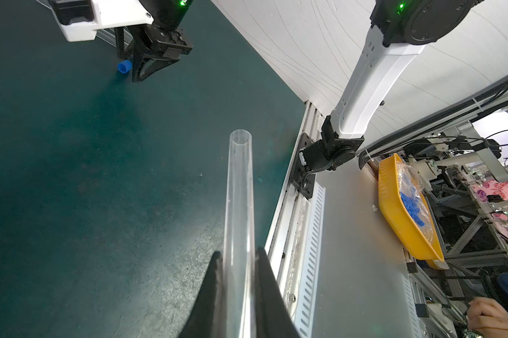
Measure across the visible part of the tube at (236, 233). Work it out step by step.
Physical size ≈ 1.3 cm
Edge pixels: (224, 234), (253, 233)
Size in pixels = √((253 − 224)² + (234 − 233)²) = 29 px
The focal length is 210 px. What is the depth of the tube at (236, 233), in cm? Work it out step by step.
Distance from the camera = focal length × physical size / size in pixels = 210 × 1.3 / 29 = 9.4 cm
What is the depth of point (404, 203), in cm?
65.0
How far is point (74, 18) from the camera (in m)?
0.20
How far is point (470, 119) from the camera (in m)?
0.60
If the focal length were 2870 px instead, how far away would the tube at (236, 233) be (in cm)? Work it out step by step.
Distance from the camera = focal length × physical size / size in pixels = 2870 × 1.3 / 29 = 128.7 cm
